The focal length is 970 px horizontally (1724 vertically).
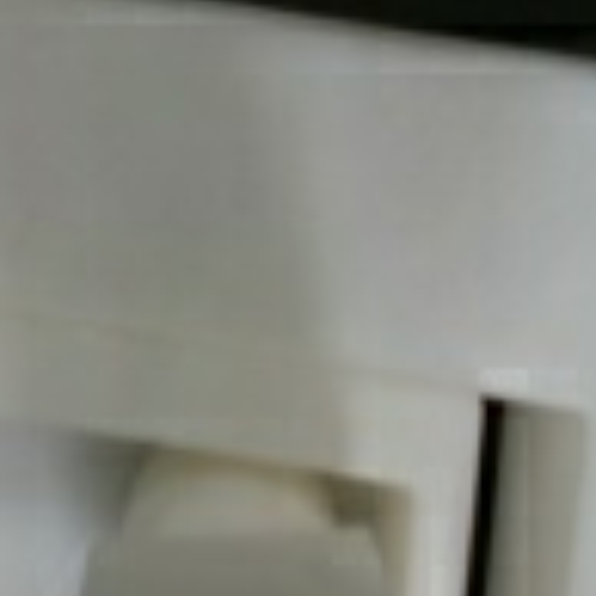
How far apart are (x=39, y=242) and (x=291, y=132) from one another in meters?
0.028

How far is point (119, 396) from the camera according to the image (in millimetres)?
107

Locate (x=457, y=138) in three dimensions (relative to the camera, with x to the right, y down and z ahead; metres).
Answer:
(0.017, -0.010, 0.107)

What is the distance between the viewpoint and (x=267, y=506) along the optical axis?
0.111 meters

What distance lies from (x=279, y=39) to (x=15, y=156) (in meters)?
0.029

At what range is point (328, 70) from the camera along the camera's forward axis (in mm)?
105

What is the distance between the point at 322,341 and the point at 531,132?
0.025m

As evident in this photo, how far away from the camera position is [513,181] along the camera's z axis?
0.108m

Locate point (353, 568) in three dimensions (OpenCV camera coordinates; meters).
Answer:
(0.006, 0.015, 0.099)

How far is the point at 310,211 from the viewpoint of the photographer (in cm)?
10.7

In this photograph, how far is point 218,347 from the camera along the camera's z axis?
0.107 m

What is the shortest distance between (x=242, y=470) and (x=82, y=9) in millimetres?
35

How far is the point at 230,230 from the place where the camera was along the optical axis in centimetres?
10.6

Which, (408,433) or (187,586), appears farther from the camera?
(408,433)

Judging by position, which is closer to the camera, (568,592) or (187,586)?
(187,586)

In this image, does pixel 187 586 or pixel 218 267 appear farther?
pixel 218 267

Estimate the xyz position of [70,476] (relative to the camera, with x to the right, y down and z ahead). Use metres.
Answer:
(-0.032, 0.014, 0.133)

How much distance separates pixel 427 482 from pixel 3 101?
52 mm

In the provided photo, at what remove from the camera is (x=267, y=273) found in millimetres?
107

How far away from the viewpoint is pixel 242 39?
104 millimetres

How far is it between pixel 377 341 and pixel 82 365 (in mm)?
33
